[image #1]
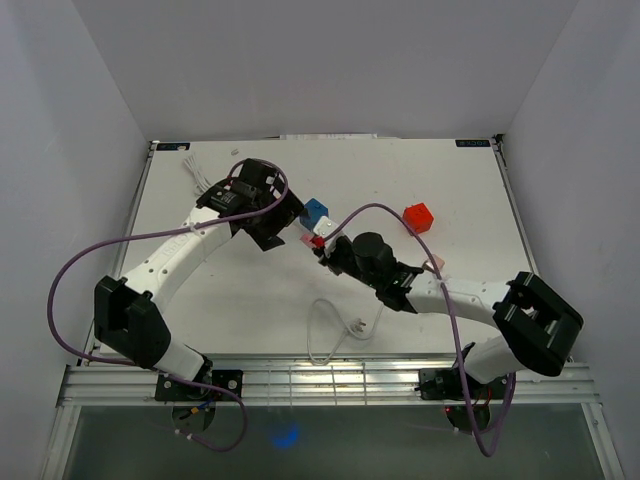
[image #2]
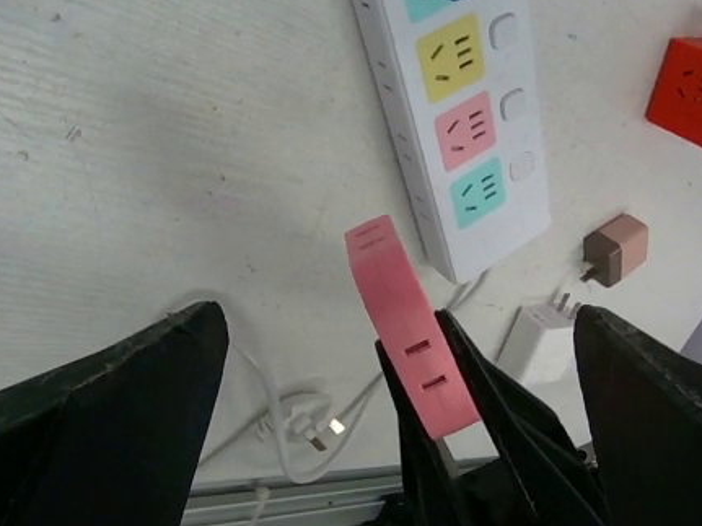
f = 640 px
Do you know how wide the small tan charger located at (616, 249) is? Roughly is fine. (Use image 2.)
Approximately 2 inches.

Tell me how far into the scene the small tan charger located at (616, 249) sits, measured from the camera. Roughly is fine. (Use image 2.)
About 19 inches from the camera.

